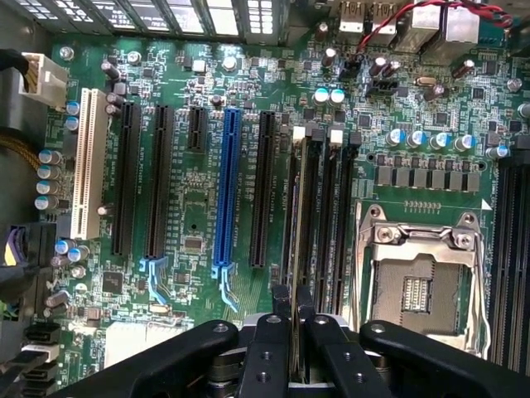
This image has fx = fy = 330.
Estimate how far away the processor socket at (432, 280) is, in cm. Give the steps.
Actual size ~ 7.5 cm
Edge pixels: (354, 275), (484, 284)
Size in pixels = sqrt((484 - 354)**2 + (284 - 275)**2) = 130 px
Distance = focal length * actual size / size in pixels = 330 * 7.5 / 130 = 19.0 cm
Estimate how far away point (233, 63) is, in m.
0.194
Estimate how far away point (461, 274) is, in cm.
18.9
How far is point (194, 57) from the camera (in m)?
0.196
